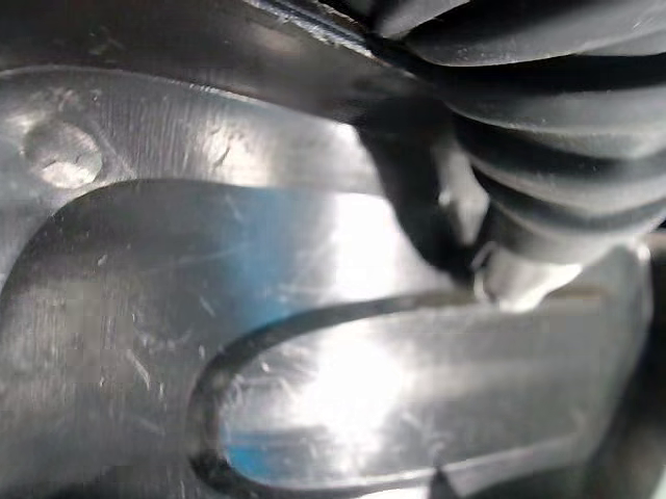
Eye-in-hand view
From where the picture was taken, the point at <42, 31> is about 2.5 in away.
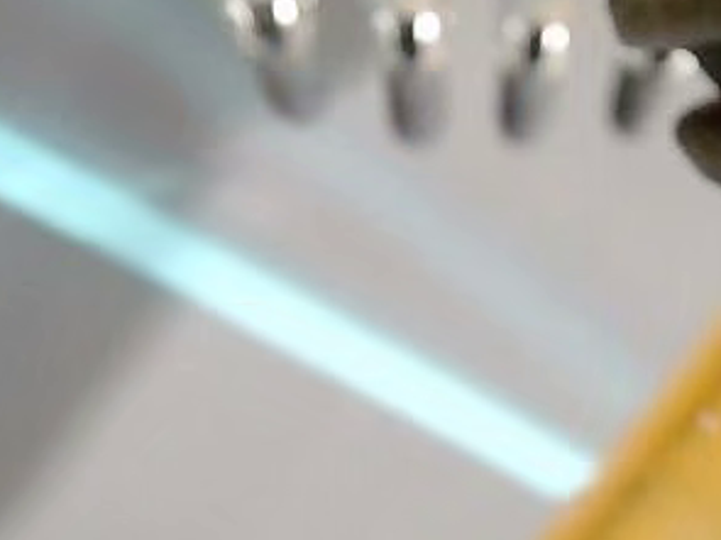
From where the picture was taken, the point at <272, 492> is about 34.5 in away.
